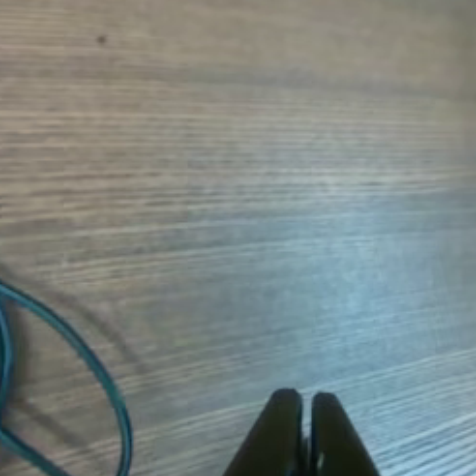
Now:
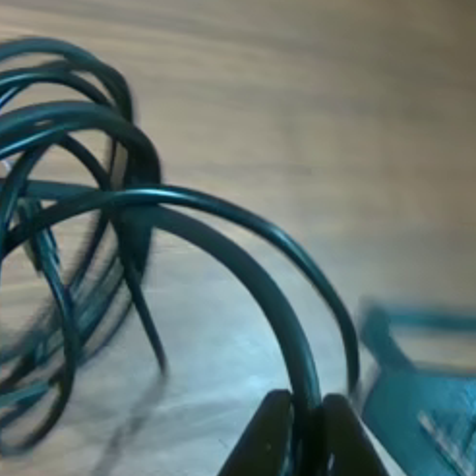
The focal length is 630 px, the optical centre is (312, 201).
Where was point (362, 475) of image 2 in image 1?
on the gripper
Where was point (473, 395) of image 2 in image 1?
moved
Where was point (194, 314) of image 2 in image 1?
[328, 277]
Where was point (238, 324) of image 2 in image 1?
[380, 292]
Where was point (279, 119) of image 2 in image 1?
[452, 27]
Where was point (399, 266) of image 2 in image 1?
out of view
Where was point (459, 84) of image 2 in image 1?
out of view
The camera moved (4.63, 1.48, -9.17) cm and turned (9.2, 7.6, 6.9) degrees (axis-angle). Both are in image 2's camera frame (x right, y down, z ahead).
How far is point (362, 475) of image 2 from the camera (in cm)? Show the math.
Match in image 1: it moves with the camera, so can't triangulate
Depth by eye ~ 6.7 cm
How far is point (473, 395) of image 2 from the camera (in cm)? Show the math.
Match in image 1: it moved, so can't triangulate
Depth by eye ~ 14.7 cm
